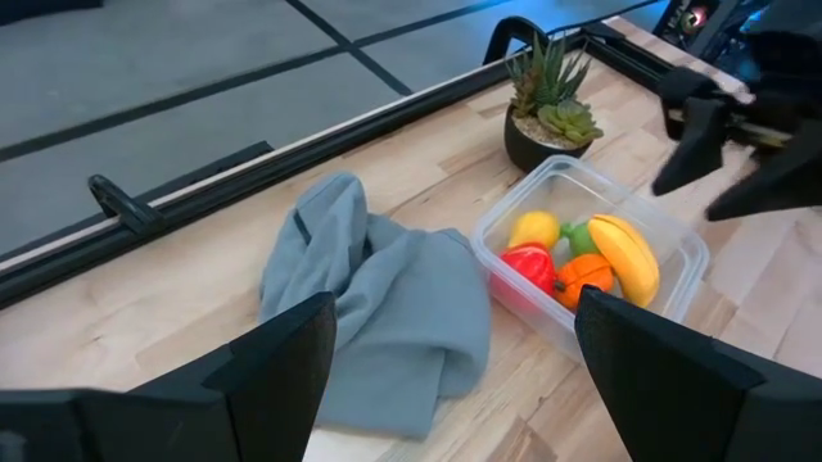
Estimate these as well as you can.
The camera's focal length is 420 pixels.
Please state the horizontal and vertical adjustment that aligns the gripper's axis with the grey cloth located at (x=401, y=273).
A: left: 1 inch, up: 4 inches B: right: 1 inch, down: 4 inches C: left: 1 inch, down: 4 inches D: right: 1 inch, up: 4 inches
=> C
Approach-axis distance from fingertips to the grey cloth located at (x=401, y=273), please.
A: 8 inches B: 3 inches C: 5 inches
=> A
